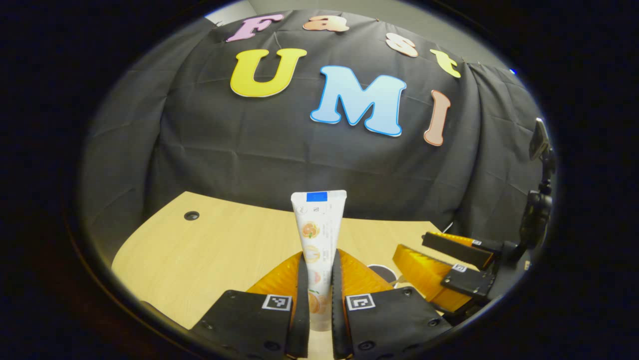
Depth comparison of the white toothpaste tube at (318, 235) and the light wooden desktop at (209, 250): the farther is the light wooden desktop.
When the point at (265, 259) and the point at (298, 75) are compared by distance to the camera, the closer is the point at (265, 259).
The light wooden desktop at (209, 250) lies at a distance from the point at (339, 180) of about 606 mm.
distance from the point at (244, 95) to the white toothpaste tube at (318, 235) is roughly 794 mm
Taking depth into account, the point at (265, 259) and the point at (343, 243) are 266 mm apart.
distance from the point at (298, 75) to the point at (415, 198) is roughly 922 mm
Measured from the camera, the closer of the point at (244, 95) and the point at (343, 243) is the point at (343, 243).
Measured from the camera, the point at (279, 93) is 593 mm away.
